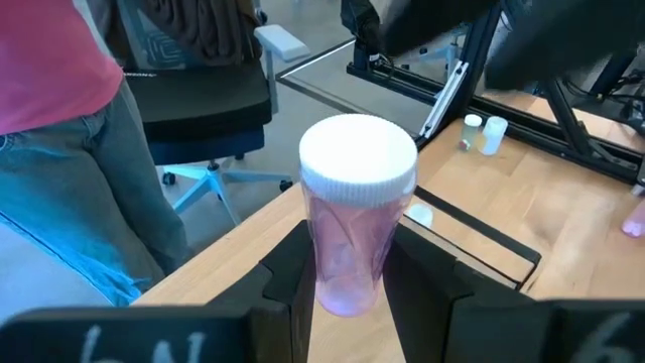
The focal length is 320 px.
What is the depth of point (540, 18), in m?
0.064
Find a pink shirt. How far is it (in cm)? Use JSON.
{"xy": [61, 79], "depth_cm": 59.0}
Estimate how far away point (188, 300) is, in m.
0.226
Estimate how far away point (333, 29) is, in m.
3.074
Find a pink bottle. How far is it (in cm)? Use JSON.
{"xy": [357, 149], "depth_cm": 7.1}
